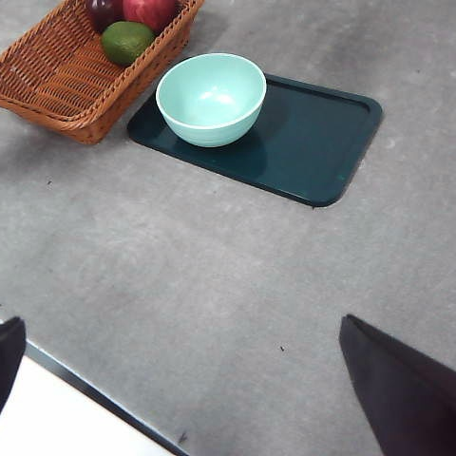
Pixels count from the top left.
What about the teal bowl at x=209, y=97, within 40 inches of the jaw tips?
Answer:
Yep
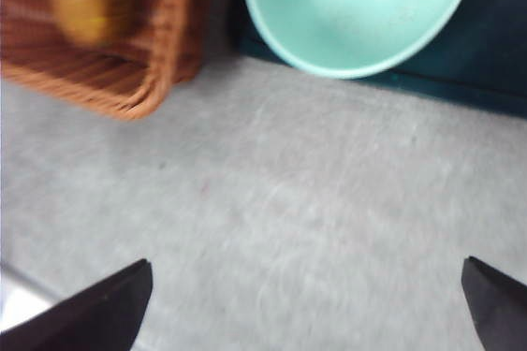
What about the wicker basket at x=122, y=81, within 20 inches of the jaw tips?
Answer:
Yep
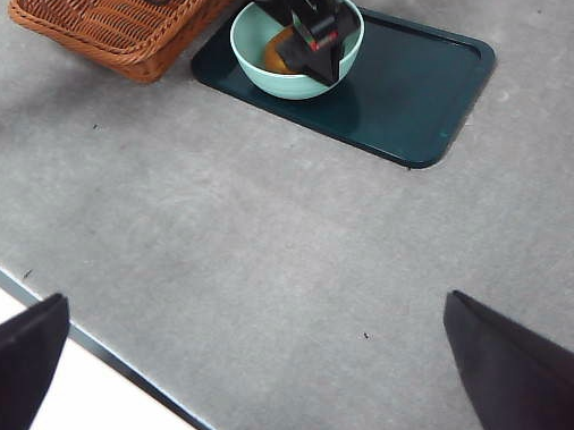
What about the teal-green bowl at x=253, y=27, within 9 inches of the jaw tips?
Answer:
Nope
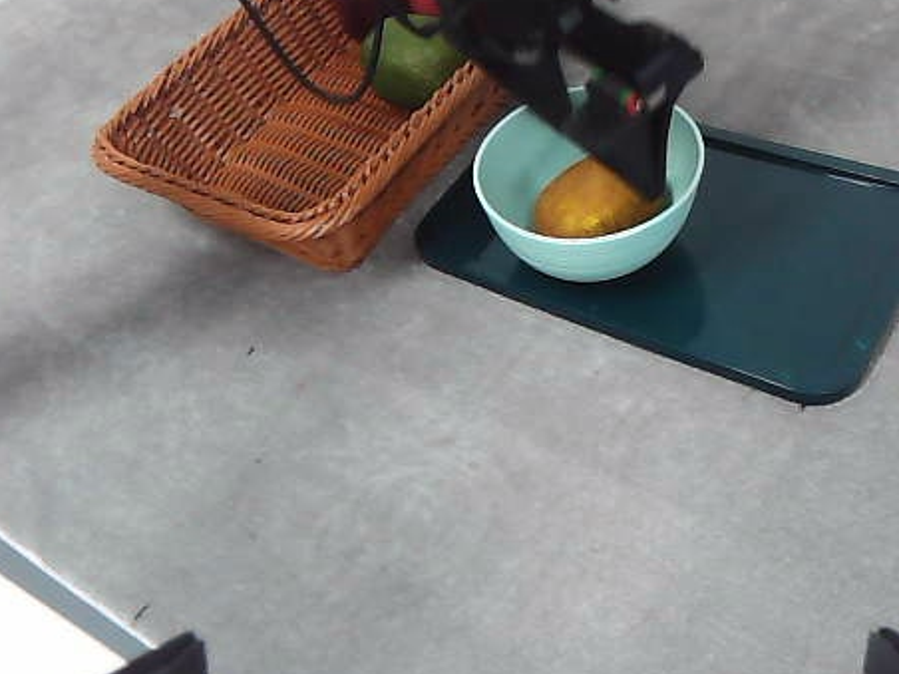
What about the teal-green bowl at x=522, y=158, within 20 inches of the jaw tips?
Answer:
Yep
